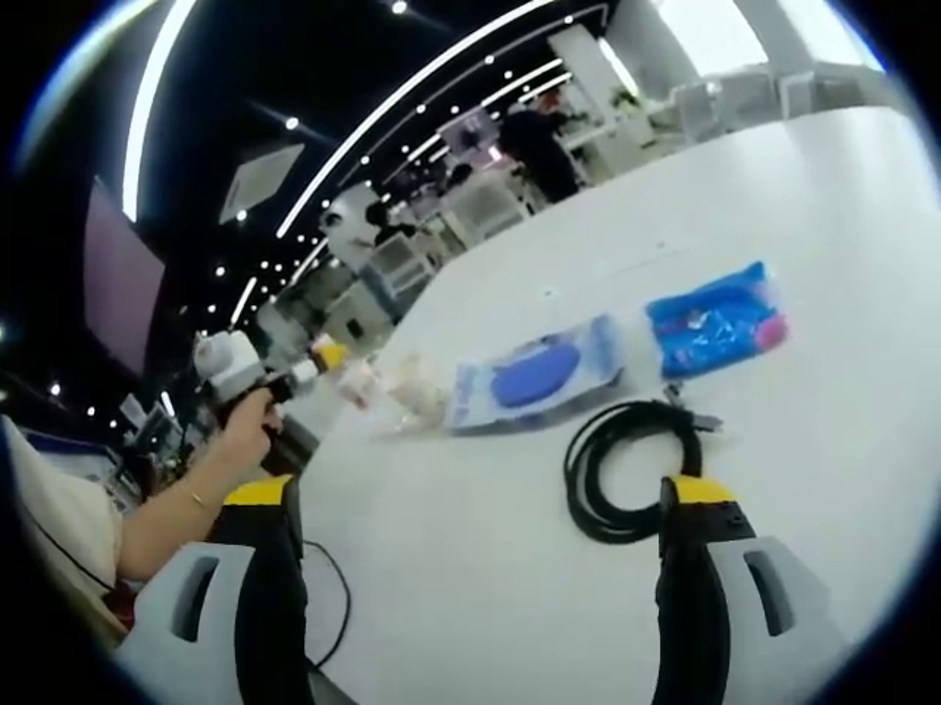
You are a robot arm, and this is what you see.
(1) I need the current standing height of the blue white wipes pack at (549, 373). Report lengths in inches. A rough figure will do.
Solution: 1
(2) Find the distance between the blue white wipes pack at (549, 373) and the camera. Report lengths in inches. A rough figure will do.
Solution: 13
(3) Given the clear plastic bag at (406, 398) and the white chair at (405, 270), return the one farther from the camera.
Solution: white chair
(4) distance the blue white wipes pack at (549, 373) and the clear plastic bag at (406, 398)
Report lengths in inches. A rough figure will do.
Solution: 7
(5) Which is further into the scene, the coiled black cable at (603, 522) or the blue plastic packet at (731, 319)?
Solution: blue plastic packet
